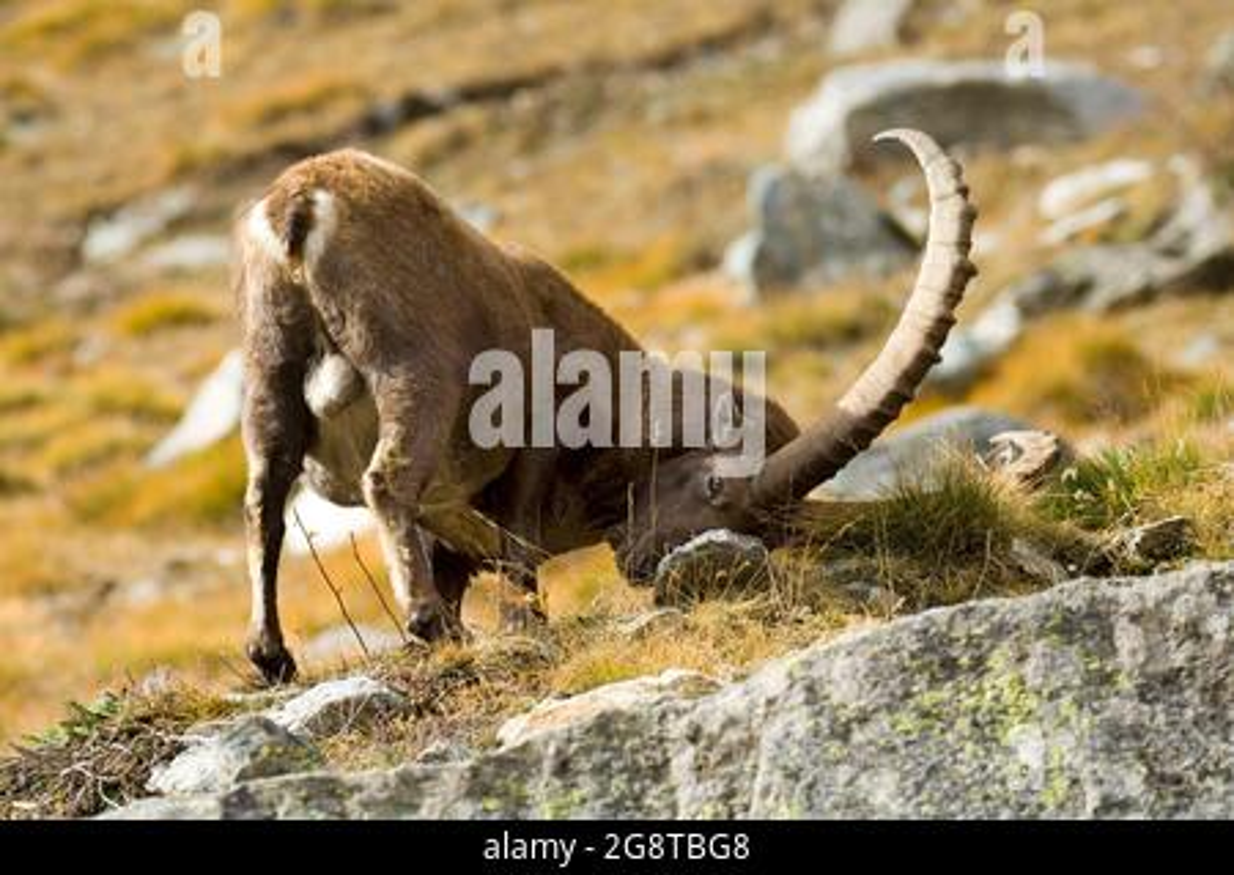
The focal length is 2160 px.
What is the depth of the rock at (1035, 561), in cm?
924.2
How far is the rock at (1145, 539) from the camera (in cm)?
920.3
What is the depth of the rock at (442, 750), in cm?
710.9
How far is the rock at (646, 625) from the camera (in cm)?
855.5
